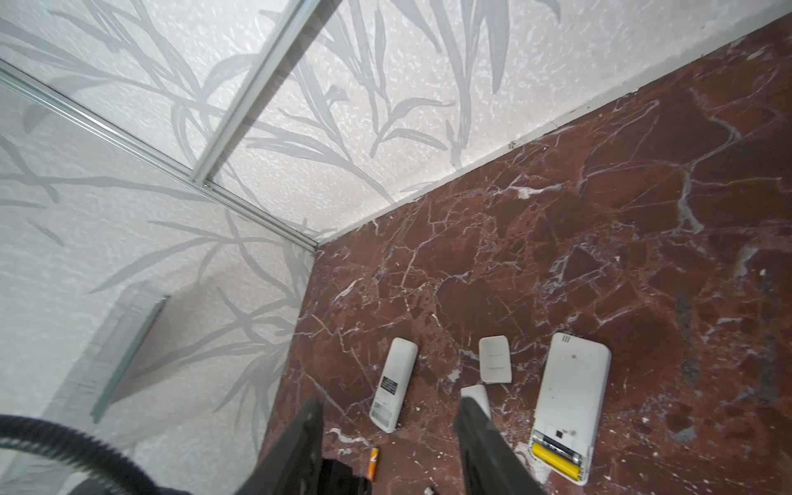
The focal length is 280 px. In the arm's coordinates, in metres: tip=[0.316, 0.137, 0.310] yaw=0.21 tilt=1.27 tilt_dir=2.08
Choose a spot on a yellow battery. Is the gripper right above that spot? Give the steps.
Yellow battery: at (557, 460)
Where the gripper would land: (603, 459)
Offset right in the picture ≈ -0.039 m
Offset up in the picture ≈ 0.000 m
Picture right, in the arm's axes = (cos(yaw), sin(yaw)) = (cos(0.21), sin(0.21)) = (0.978, 0.208)
Picture up, in the arm's axes = (-sin(yaw), cos(yaw)) = (-0.208, 0.978)
Move = offset right * picture right + offset up * picture up = -0.039 * (0.978, 0.208) + 0.000 * (-0.208, 0.978) = (-0.038, -0.008) m
Target = tip + move = (0.316, 0.137) + (-0.038, -0.008) = (0.278, 0.129) m
Distance to move = sqrt((-0.038)^2 + (-0.008)^2) = 0.039 m
Lined up (within 0.02 m)? 0.039 >= 0.02, so no
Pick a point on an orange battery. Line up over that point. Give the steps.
Orange battery: at (373, 466)
Where the gripper would land: (603, 459)
Offset right in the picture ≈ -0.316 m
Offset up in the picture ≈ 0.009 m, after correcting for the viewing angle (in raw pixels, the point is below the landing spot)
Picture right, in the arm's axes = (cos(yaw), sin(yaw)) = (cos(0.21), sin(0.21)) = (0.978, 0.208)
Picture up, in the arm's axes = (-sin(yaw), cos(yaw)) = (-0.208, 0.978)
Move = offset right * picture right + offset up * picture up = -0.316 * (0.978, 0.208) + 0.009 * (-0.208, 0.978) = (-0.311, -0.057) m
Target = tip + move = (0.316, 0.137) + (-0.311, -0.057) = (0.005, 0.080) m
Distance to move = sqrt((-0.311)^2 + (-0.057)^2) = 0.316 m
Lined up before moving (within 0.02 m)? 0.316 >= 0.02, so no
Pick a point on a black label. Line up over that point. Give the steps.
Black label: at (388, 384)
Where the gripper would land: (603, 459)
Offset right in the picture ≈ -0.267 m
Offset up in the picture ≈ 0.111 m
Picture right, in the arm's axes = (cos(yaw), sin(yaw)) = (cos(0.21), sin(0.21)) = (0.978, 0.208)
Picture up, in the arm's axes = (-sin(yaw), cos(yaw)) = (-0.208, 0.978)
Move = offset right * picture right + offset up * picture up = -0.267 * (0.978, 0.208) + 0.111 * (-0.208, 0.978) = (-0.284, 0.053) m
Target = tip + move = (0.316, 0.137) + (-0.284, 0.053) = (0.032, 0.190) m
Distance to move = sqrt((-0.284)^2 + 0.053^2) = 0.289 m
Lined up before moving (within 0.02 m)? 0.289 >= 0.02, so no
